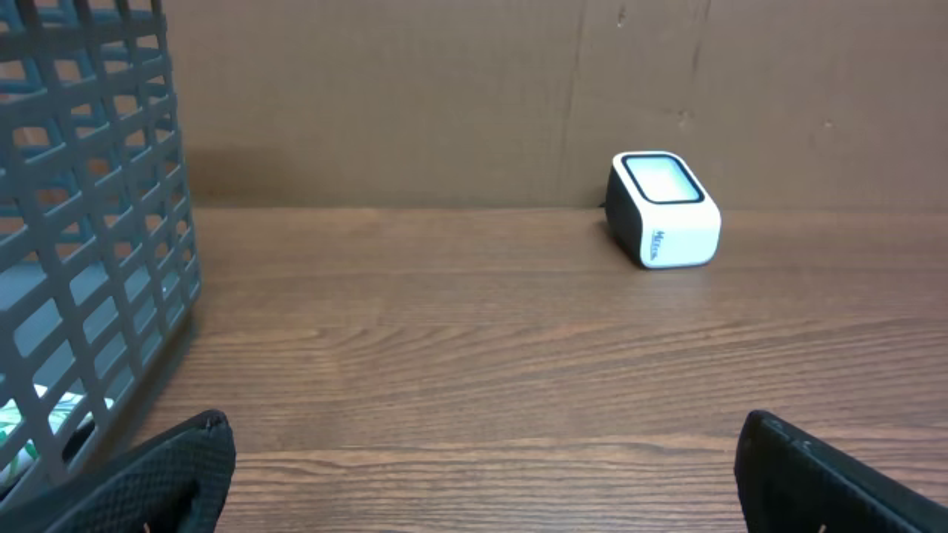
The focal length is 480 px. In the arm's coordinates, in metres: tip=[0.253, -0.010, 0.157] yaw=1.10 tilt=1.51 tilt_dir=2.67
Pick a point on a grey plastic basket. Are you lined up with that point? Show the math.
Grey plastic basket: pixel (99, 279)
Spot straight below the gripper: below the picture
Error right in the picture ~ -0.195 m
Error up in the picture ~ 0.149 m
Picture right, in the arm's axes = (cos(yaw), sin(yaw)) = (cos(1.10), sin(1.10)) = (0.454, 0.891)
Picture up, in the arm's axes = (-sin(yaw), cos(yaw)) = (-0.891, 0.454)
Move = error right * picture right + error up * picture up = -0.195 * (0.454, 0.891) + 0.149 * (-0.891, 0.454) = (-0.221, -0.106) m
Goal = tip + move = (0.253, -0.010) + (-0.221, -0.106) = (0.032, -0.116) m
Distance to move = sqrt((-0.221)**2 + (-0.106)**2) = 0.245 m
Lined up (within 0.02 m)? 0.245 >= 0.02, so no
